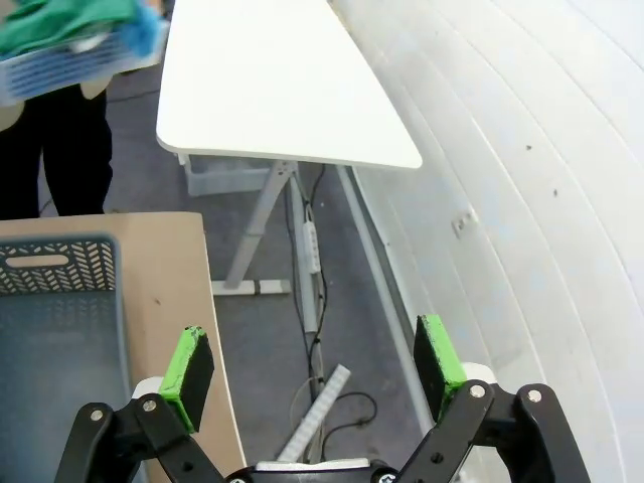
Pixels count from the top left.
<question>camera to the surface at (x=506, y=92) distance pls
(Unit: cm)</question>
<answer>It's about 103 centimeters away.</answer>
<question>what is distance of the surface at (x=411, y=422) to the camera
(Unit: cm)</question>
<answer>That's 153 centimeters.</answer>
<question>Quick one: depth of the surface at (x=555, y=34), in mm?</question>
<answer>Looks like 812 millimeters.</answer>
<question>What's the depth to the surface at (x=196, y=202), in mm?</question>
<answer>I'd say 1701 millimeters.</answer>
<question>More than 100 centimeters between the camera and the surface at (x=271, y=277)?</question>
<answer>Yes</answer>
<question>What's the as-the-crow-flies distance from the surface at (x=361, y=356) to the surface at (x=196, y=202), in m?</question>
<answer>My estimate is 1.08 meters.</answer>
